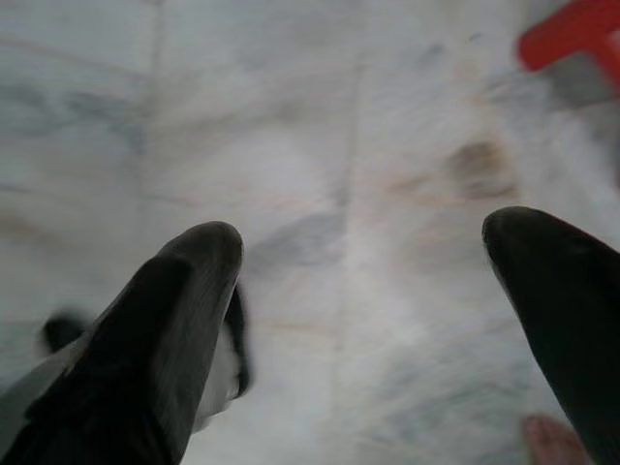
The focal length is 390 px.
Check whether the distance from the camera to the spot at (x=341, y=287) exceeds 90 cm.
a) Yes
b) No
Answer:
b) No
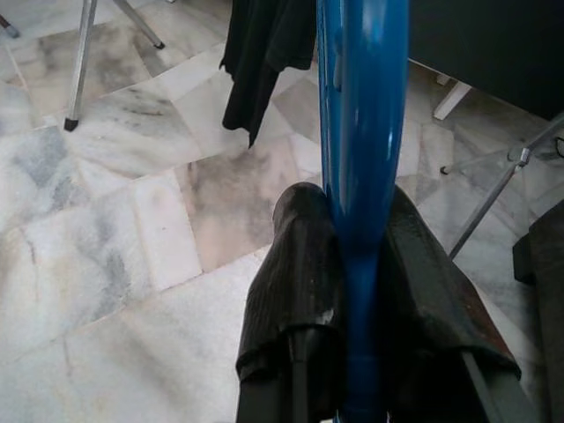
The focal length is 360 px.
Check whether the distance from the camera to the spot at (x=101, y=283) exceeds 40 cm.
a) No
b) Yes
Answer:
b) Yes
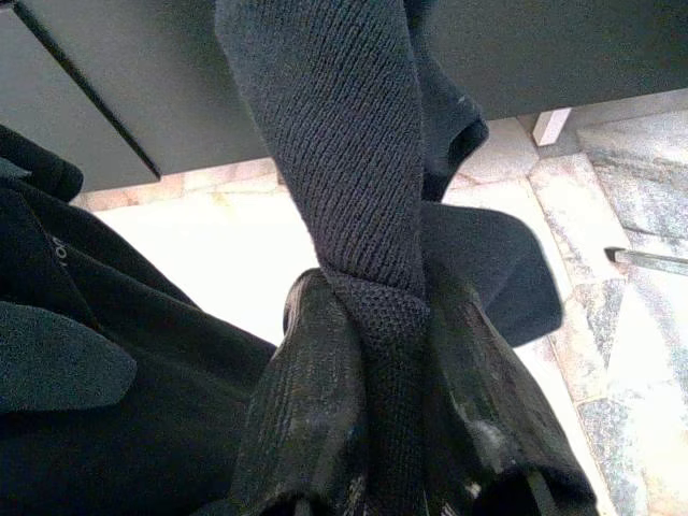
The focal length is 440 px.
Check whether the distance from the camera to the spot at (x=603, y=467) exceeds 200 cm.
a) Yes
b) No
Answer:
b) No
